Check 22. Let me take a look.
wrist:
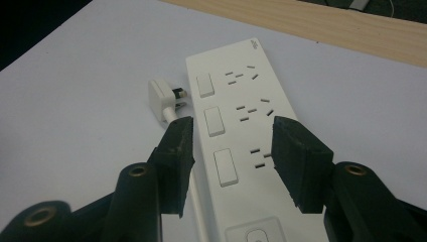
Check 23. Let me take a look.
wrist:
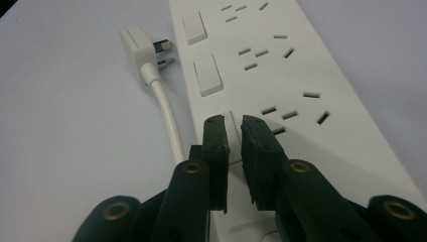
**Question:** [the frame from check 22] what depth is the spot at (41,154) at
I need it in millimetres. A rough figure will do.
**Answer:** 246 millimeters

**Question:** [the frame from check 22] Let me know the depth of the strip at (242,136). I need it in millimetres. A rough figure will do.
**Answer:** 185 millimeters

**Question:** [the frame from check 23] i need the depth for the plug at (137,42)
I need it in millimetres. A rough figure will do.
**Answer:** 155 millimeters

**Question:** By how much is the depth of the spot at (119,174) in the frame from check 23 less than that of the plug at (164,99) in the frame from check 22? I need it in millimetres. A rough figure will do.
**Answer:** 55 millimeters

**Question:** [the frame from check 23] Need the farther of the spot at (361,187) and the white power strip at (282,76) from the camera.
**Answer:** the white power strip at (282,76)

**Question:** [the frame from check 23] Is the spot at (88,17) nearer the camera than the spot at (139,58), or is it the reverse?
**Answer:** the spot at (139,58)

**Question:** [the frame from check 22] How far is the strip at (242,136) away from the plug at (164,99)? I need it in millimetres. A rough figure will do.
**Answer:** 83 millimeters

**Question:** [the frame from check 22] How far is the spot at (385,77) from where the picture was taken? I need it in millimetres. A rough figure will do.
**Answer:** 216 millimeters

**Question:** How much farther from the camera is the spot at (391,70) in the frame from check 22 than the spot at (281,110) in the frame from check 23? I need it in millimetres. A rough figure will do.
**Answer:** 104 millimeters

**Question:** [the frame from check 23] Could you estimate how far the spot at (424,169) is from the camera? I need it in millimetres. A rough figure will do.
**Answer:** 107 millimeters

